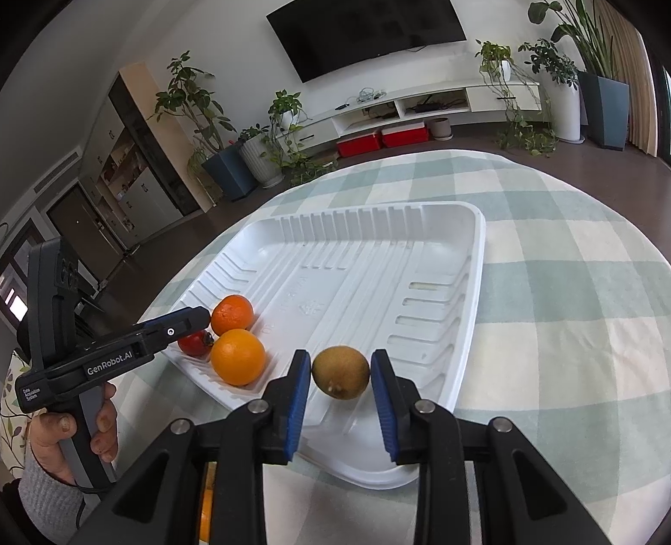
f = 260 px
distance camera to the brownish-green fruit at (x=341, y=372): 0.106 m.
distant one of pixel (x=283, y=324), the white tray at (x=469, y=294): Pixel (x=283, y=324).
camera depth of pixel (x=414, y=361): 0.138 m.
distance from camera to pixel (x=388, y=344): 0.154 m.
pixel (x=313, y=101) depth value: 1.883 m.
excess range of pixel (x=165, y=360) relative to pixel (x=437, y=344): 0.100 m.
measured distance pixel (x=188, y=244) to the brownish-green fruit at (x=341, y=372): 2.583 m.
pixel (x=165, y=360) distance from the white tray at (x=469, y=294): 0.298 m.
